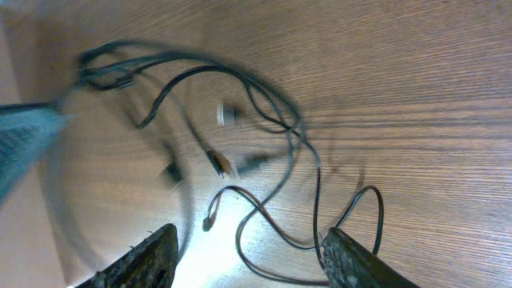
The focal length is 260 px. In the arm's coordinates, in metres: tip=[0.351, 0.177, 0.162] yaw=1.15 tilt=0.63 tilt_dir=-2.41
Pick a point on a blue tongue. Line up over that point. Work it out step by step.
Blue tongue: pixel (33, 123)
Spot straight below the gripper: (360, 153)
Gap right in the image ≈ -0.145 m
Gap up in the image ≈ 0.035 m
Image right, in the arm's axes = (cos(yaw), sin(yaw)) = (cos(1.15), sin(1.15)) = (0.408, 0.913)
Image up, in the arm's axes = (-sin(yaw), cos(yaw)) = (-0.913, 0.408)
Move = gap right · image right + gap up · image up = -0.145 · (0.408, 0.913) + 0.035 · (-0.913, 0.408) = (-0.091, -0.118) m
Goal = tip + move = (0.351, 0.177) + (-0.091, -0.118) = (0.260, 0.059) m
Length of the move = √((-0.091)² + (-0.118)²) = 0.149 m
Lined up to begin with (within 0.02 m)? 0.149 ≥ 0.02, so no
